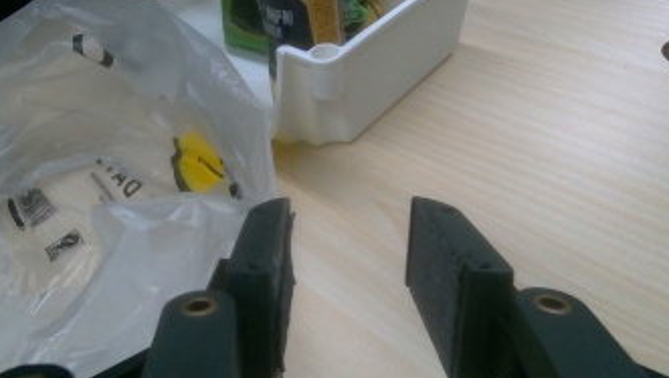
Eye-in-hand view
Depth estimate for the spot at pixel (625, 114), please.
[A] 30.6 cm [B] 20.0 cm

[A] 30.6 cm

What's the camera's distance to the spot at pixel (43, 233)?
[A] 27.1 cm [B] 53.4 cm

[A] 27.1 cm

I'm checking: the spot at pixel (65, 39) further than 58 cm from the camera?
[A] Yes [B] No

[B] No

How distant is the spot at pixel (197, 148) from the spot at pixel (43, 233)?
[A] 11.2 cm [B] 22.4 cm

[A] 11.2 cm

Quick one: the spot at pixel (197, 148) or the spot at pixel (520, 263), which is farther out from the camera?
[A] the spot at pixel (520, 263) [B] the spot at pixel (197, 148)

[B] the spot at pixel (197, 148)

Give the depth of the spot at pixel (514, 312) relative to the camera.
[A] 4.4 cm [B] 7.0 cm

[B] 7.0 cm

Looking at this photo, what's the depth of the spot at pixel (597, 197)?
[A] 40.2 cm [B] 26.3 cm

[B] 26.3 cm

